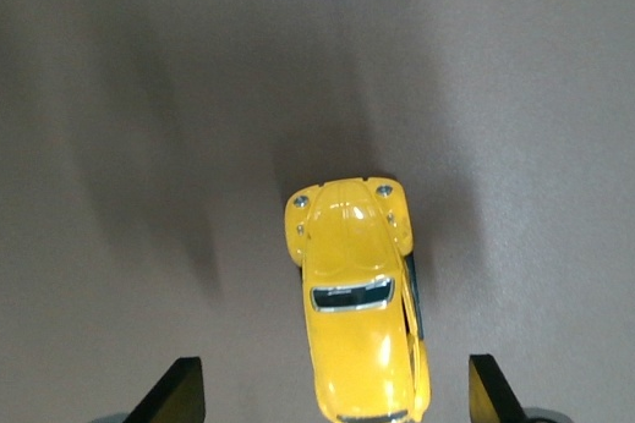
gripper tip distance to the car near (348, 226) = 1.9 inches
